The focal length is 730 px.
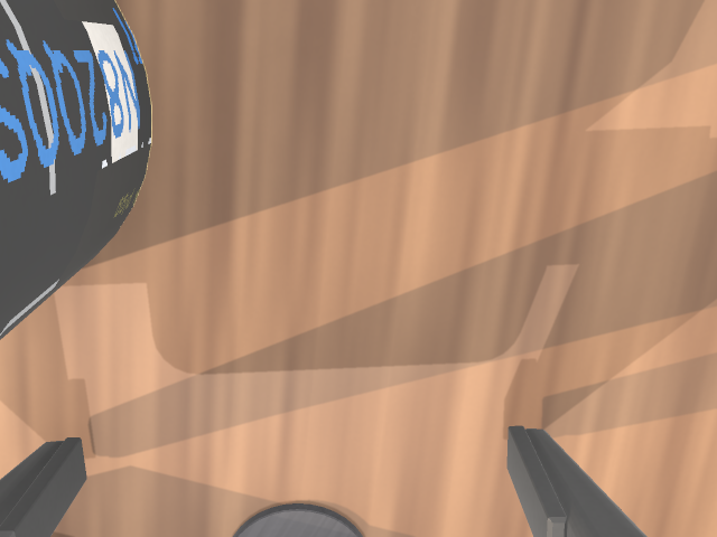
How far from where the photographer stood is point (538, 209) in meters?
0.11

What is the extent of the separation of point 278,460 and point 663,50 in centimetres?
8.4

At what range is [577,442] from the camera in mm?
118

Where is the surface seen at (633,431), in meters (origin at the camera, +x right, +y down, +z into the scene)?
(0.044, 0.026, 0.118)

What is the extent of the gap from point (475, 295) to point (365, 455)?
0.03 meters

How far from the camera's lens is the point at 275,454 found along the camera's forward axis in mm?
117

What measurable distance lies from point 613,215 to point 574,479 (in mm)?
39

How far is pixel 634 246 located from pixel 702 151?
0.02 meters

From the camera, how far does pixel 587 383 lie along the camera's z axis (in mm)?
115

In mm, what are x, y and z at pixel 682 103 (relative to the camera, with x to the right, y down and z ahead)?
(46, -23, 103)

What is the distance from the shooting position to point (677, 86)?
103 mm

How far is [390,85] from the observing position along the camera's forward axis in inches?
3.98

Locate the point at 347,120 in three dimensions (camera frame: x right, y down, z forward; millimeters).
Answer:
(-2, -21, 102)

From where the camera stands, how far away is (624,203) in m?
0.11

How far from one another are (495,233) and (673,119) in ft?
0.10

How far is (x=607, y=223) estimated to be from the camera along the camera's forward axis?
0.11 m

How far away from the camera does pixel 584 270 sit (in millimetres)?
110
